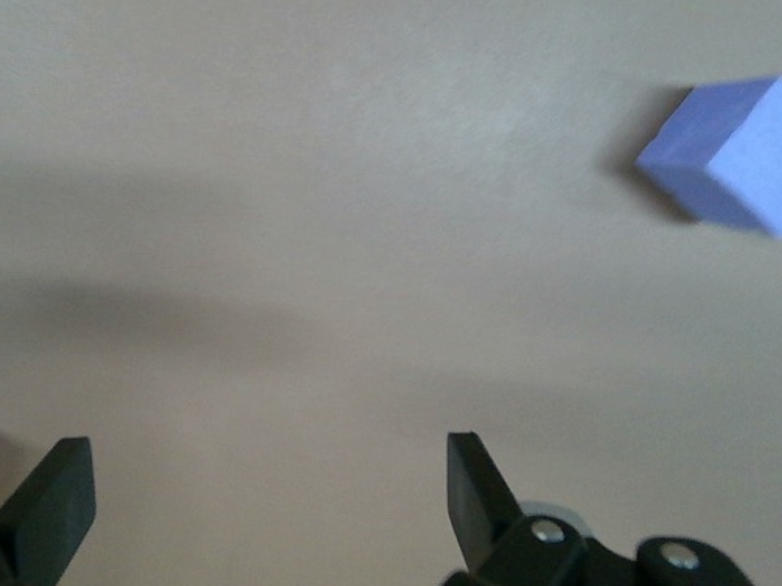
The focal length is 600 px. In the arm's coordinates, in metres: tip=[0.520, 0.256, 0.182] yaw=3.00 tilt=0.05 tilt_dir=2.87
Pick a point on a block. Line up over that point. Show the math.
Block: pixel (728, 154)
Spot straight below the gripper: (274, 287)
Gap right in the image ≈ 0.231 m
Gap up in the image ≈ 0.075 m
Image right, in the arm's axes = (cos(yaw), sin(yaw)) = (cos(3.00), sin(3.00)) = (-0.990, 0.141)
Image up, in the arm's axes = (-sin(yaw), cos(yaw)) = (-0.141, -0.990)
Move = gap right × image right + gap up × image up = 0.231 × (-0.990, 0.141) + 0.075 × (-0.141, -0.990) = (-0.239, -0.042) m
New position = tip + move = (0.520, 0.256) + (-0.239, -0.042) = (0.281, 0.214) m
Length of the move = √((-0.239)² + (-0.042)²) = 0.243 m
Lined up to begin with (within 0.02 m)? 0.243 ≥ 0.02, so no
